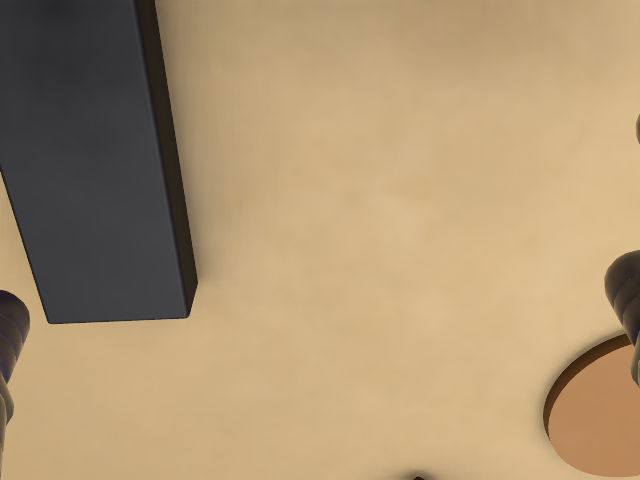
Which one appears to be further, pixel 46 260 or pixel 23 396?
pixel 23 396

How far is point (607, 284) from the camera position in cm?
16.2

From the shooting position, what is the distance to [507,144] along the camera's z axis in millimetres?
250

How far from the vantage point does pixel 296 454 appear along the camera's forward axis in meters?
0.34

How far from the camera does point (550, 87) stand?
0.24 metres

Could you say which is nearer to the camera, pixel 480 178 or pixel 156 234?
pixel 156 234

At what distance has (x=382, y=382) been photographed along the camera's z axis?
0.31 meters

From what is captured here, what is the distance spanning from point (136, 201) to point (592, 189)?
0.625 feet

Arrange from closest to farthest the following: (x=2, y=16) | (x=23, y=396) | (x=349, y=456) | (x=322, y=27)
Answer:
(x=2, y=16) < (x=322, y=27) < (x=23, y=396) < (x=349, y=456)

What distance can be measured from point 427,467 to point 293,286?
14.6cm

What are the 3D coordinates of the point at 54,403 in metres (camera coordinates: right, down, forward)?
(-0.137, 0.085, 0.311)

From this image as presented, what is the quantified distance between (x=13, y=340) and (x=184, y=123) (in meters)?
0.12

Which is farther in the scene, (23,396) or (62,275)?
(23,396)

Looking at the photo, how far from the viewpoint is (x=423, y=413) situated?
32.3 centimetres

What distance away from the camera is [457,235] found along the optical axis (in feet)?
0.89

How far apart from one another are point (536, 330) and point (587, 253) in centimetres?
4.7

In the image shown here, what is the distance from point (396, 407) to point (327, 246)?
0.349 feet

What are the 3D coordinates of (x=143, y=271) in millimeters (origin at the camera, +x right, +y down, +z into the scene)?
(-71, 13, 241)

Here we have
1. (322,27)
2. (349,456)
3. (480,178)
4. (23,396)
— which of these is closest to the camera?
(322,27)

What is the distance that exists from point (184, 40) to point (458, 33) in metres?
0.10

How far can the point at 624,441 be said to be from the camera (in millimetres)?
327

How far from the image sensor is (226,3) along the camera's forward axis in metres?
0.22

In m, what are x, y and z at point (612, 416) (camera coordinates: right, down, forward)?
(0.154, 0.093, 0.318)
